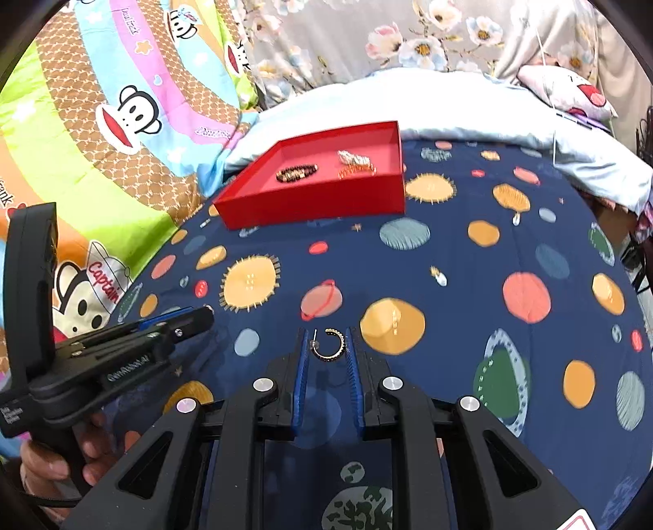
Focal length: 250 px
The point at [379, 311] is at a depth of 0.190 metres.
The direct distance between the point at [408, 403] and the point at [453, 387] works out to 0.090 metres.
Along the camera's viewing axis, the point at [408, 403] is 0.069 metres out.
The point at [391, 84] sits 0.819 metres from the camera.
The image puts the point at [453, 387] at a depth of 0.134 metres.
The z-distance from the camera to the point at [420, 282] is 0.197 metres.
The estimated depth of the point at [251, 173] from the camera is 0.380 metres.
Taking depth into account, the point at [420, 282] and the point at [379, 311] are 0.042 metres apart.
